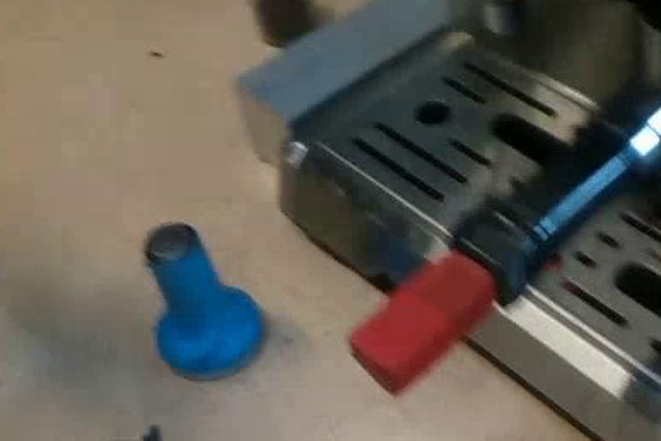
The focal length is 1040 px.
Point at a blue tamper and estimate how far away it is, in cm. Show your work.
Position in the image: (210, 327)
Edges: (146, 254), (240, 367)
Apparent size = √((240 - 146)² + (367 - 254)²) = 147 px
Physical size ≈ 6.9 cm
Distance from the camera = focal length · physical size / apparent size = 1040 · 6.9 / 147 = 48.8 cm
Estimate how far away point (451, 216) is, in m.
0.473
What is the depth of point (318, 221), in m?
0.526
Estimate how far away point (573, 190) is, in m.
0.382
